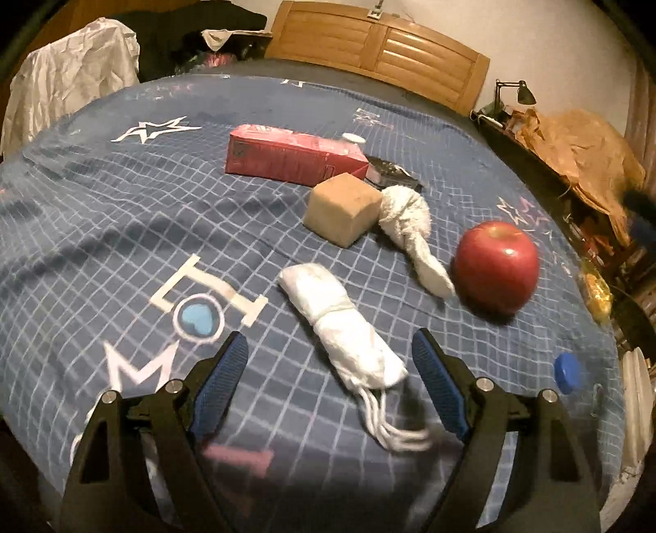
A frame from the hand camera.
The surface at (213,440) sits 0.08 meters from the camera.
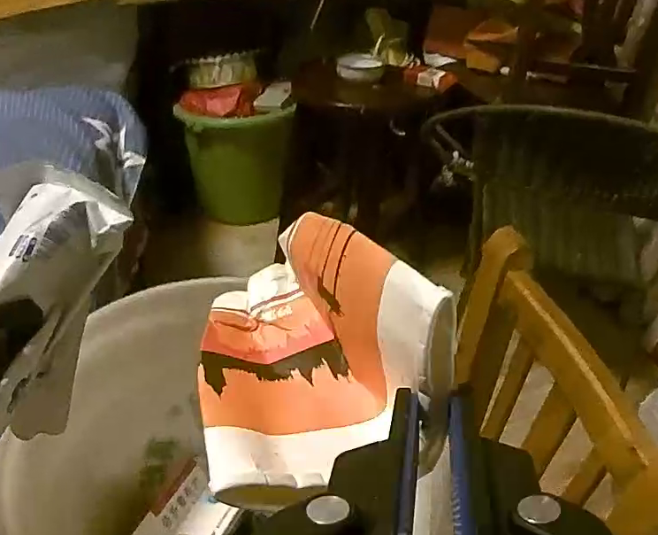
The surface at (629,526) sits 0.25 meters from the camera.
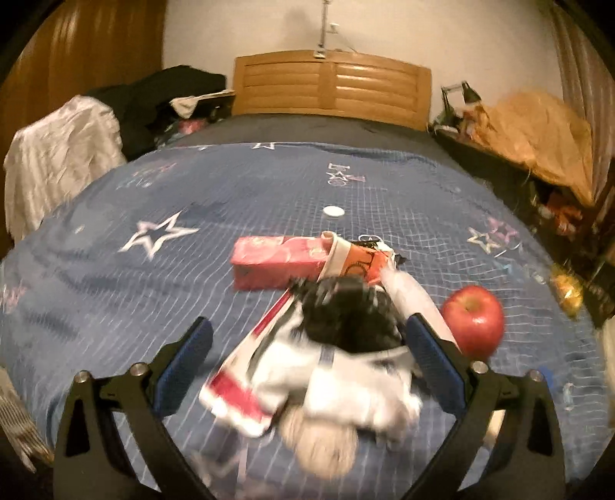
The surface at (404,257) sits 0.32 meters from the camera.
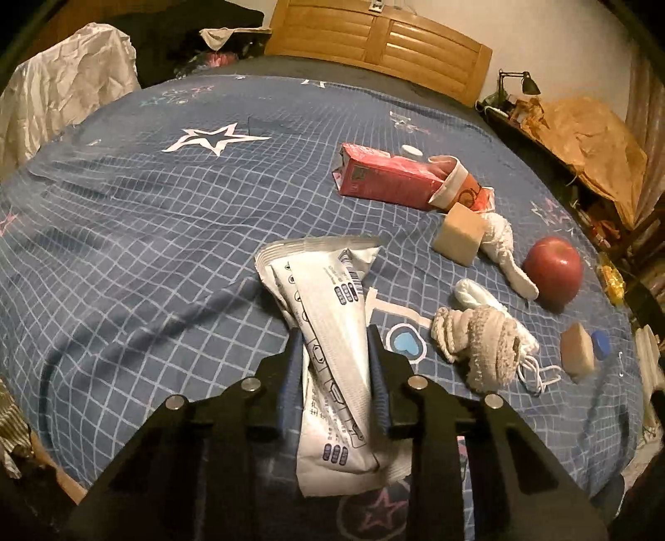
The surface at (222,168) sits 0.22 meters from the camera.
